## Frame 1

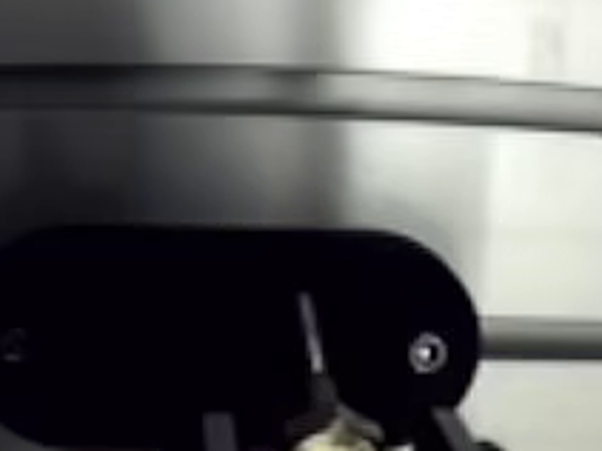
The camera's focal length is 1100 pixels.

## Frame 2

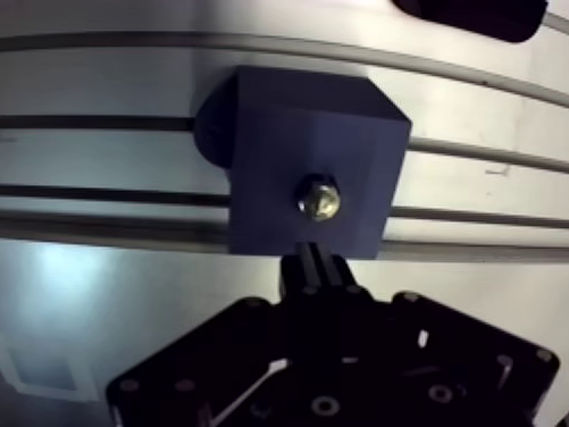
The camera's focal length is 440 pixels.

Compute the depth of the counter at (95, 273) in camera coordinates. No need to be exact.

about 0.28 meters

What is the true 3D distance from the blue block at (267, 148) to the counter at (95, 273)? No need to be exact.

about 0.17 meters

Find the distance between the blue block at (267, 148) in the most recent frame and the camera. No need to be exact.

about 0.18 meters

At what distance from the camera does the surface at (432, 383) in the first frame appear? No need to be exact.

about 0.22 meters

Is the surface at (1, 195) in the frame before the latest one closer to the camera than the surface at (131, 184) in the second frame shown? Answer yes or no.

yes

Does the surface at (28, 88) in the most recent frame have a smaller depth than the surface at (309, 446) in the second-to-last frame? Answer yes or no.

no

